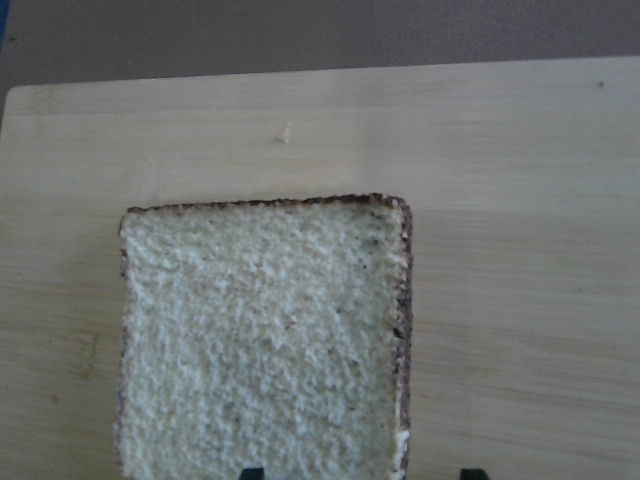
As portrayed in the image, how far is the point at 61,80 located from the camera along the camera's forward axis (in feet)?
0.741

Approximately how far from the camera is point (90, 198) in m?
0.198

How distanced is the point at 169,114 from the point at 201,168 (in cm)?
3.0

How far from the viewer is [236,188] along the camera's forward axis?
0.588 feet

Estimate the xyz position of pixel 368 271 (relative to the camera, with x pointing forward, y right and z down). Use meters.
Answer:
(0.152, 0.016, 0.011)

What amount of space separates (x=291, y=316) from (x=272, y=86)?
0.092 metres

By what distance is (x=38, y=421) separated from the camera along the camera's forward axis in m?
0.191

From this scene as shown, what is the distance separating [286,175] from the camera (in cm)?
17.5

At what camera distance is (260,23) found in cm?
20.6

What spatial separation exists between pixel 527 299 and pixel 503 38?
0.333ft

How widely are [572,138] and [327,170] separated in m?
0.083

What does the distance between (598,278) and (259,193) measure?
4.65 inches

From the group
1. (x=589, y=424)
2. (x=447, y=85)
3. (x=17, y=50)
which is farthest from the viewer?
(x=17, y=50)

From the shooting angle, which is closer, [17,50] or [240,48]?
[240,48]

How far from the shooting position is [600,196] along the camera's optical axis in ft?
0.483

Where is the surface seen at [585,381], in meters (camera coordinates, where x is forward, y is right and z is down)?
(0.141, 0.081, 0.043)

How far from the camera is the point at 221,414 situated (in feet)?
0.514

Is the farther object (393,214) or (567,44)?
(567,44)

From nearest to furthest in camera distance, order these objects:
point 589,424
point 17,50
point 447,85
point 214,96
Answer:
point 589,424 < point 447,85 < point 214,96 < point 17,50

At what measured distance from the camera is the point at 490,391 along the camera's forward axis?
0.480 ft

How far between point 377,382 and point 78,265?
0.439 feet

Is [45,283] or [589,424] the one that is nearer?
[589,424]

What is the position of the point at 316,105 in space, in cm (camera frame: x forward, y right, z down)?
(17.8, -0.1, -5.1)
